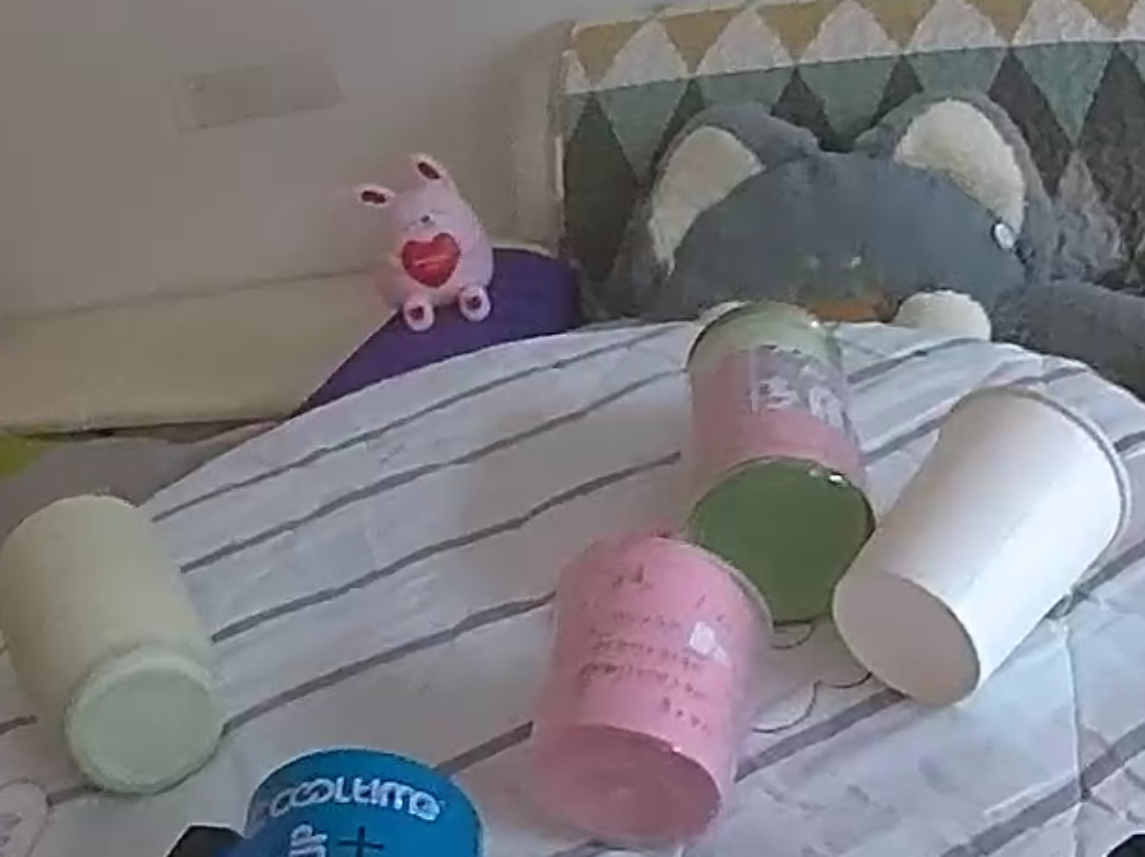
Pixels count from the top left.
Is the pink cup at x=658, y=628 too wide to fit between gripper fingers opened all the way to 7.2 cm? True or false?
false

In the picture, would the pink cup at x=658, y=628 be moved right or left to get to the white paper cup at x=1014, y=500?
right

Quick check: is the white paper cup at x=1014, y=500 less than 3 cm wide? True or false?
false

